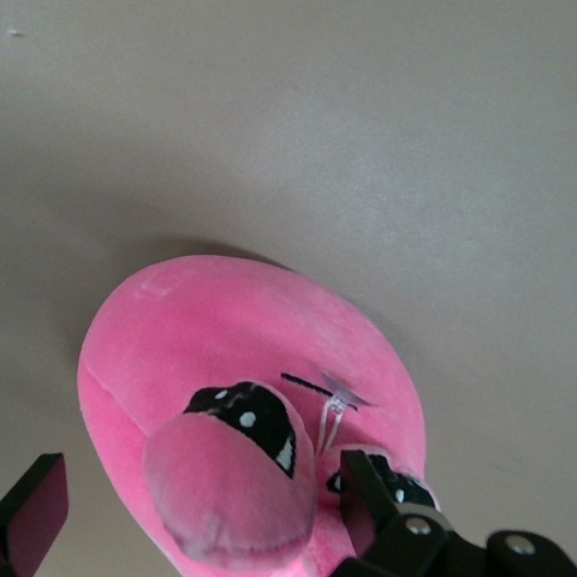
[request] In the wrist cam, what up/down offset separates the end effector's pointing axis from the toy?
[reply] Up 1.3 cm.
[request] How big is the sideways gap from the hand to the toy, and which way?
[reply] Right 0.8 cm.
[request] Where along the depth axis is the toy, counting from the camera?
a: 14.4 cm b: 10.1 cm
[reply] a
